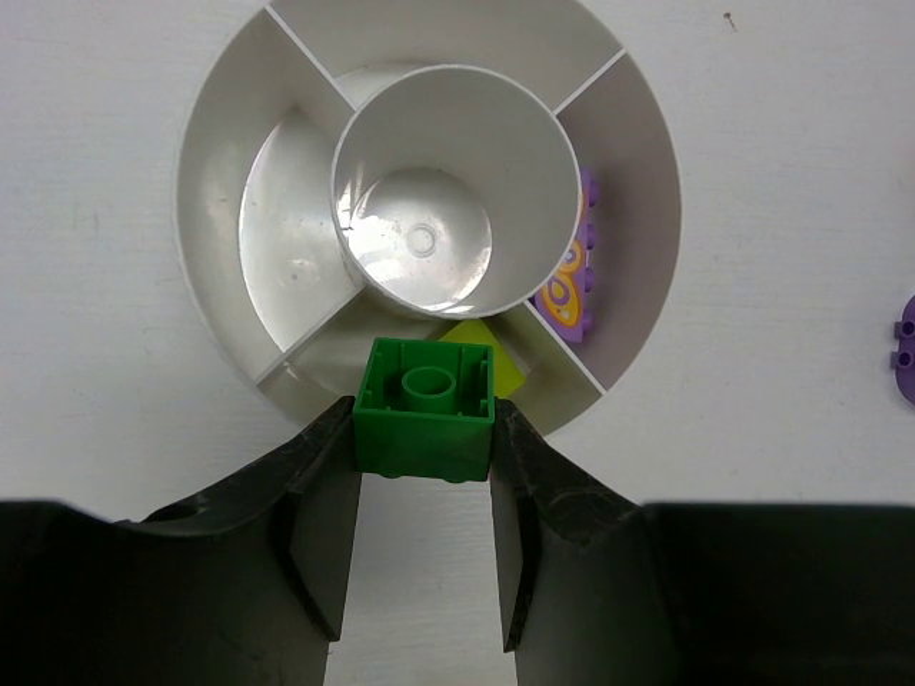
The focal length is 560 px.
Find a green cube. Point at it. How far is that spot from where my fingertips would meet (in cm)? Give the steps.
Where the fingertips would meet: pixel (426, 411), depth: about 14.9 cm
Green cube: pixel (423, 415), depth: about 12.9 cm
Forward = object depth - fingertip depth = 12.9 - 14.9 = -2.0 cm
Right of the fingertips: about 0.0 cm
Down from the fingertips: about -0.1 cm
Total distance = sqrt(forward^2 + right^2 + down^2) = sqrt((-2.0)^2 + 0.0^2 + (-0.1)^2) = 2.0 cm
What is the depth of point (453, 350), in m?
0.148
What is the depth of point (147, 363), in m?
0.239
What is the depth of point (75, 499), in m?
0.238
